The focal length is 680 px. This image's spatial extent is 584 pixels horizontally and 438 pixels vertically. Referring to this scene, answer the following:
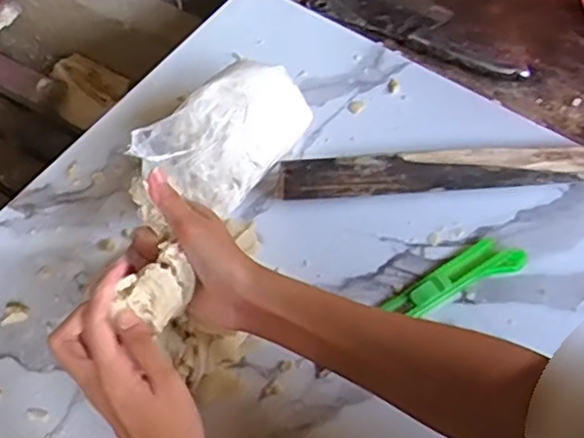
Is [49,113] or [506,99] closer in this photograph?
[506,99]

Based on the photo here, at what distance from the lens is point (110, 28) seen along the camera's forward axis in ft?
3.364

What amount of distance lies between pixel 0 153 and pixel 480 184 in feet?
2.655

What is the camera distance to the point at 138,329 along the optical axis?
1.426 ft

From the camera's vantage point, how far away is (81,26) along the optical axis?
1.056m

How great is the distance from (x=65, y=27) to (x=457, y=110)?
0.711m

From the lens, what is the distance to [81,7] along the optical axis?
1.027 m

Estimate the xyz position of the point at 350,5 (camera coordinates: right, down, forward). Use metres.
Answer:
(0.063, -0.229, 0.718)

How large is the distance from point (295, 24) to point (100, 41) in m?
0.476

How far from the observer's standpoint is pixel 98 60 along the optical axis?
1102 mm

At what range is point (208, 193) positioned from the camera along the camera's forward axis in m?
0.568

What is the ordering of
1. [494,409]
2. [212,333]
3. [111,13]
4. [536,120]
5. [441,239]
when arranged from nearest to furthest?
[494,409], [212,333], [441,239], [536,120], [111,13]

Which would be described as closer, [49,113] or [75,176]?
[75,176]

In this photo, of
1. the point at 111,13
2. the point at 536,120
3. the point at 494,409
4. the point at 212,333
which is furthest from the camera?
the point at 111,13

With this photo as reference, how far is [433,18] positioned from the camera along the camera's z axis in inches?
27.94

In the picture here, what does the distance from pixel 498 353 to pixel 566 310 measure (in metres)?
0.156

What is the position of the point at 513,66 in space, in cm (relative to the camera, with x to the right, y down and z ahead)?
(22.2, -15.3, 67.2)

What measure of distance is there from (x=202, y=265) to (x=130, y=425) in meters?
0.110

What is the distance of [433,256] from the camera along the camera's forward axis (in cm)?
57.7

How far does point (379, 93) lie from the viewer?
660mm

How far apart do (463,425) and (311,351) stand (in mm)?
105

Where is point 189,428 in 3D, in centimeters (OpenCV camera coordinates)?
(-6.2, 12.6, 41.6)

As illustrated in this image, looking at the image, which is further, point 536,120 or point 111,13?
point 111,13
